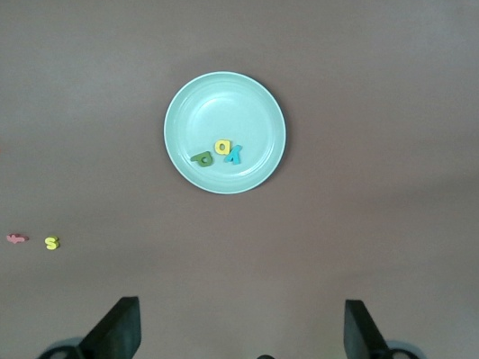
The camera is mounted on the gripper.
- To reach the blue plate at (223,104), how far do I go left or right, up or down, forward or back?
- Left 5.9 cm, up 13.5 cm, forward 42.4 cm
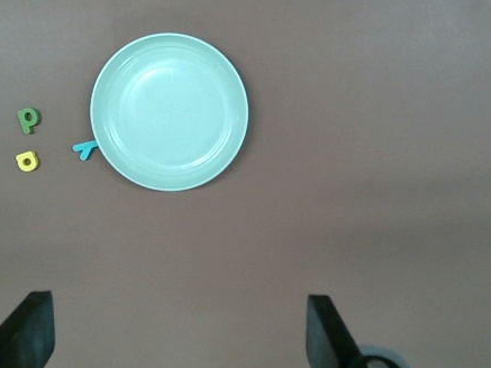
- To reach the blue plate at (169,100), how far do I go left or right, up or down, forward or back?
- Left 4.2 cm, up 7.2 cm, forward 41.0 cm
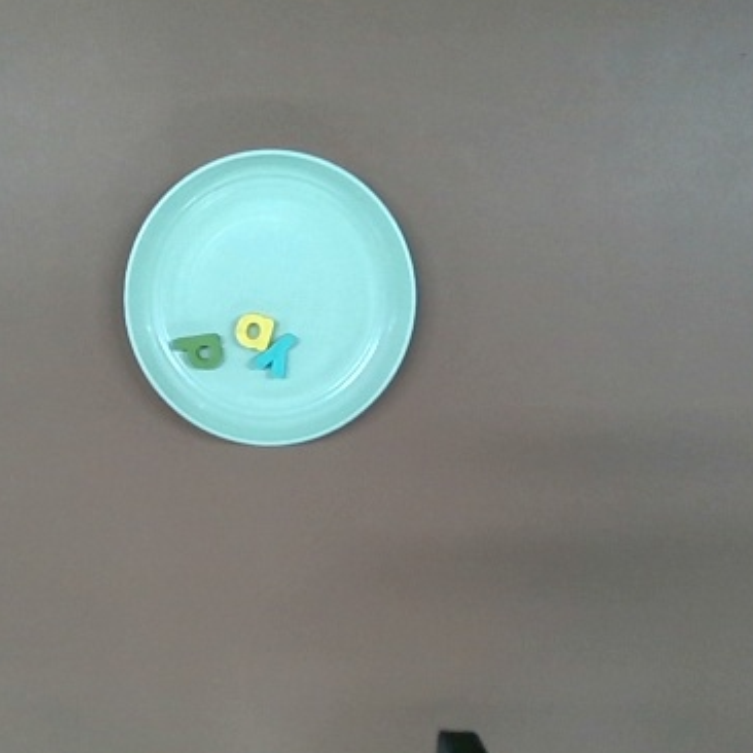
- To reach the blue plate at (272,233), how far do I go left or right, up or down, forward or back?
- Right 2.2 cm, up 16.8 cm, forward 40.5 cm
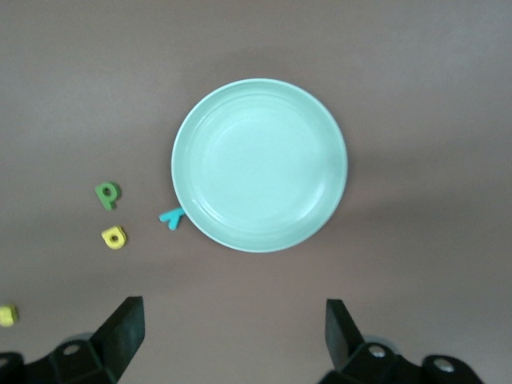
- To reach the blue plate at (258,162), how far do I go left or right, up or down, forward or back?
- Right 1.4 cm, up 7.3 cm, forward 21.5 cm
